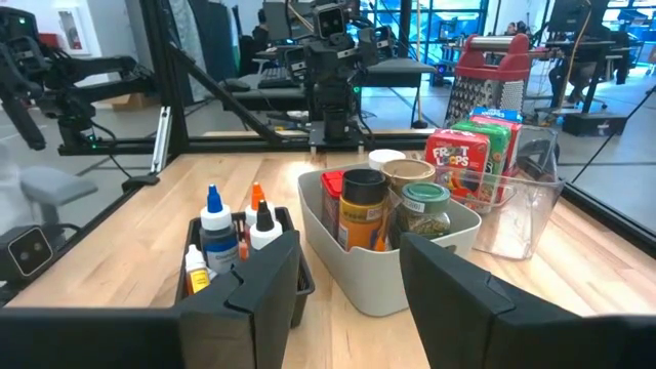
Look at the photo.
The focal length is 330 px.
Aiming the tool tip at the white cap @ 195,261 without moving forward requires 12.6 cm left and 10.9 cm down.
To line up with the bottle @ 219,242, the gripper must shift left.
The z-distance from the camera to the bottle @ 219,242 is 30.6 cm.
The axial distance from the jaws to the white cap @ 195,261 is 15.5 cm.
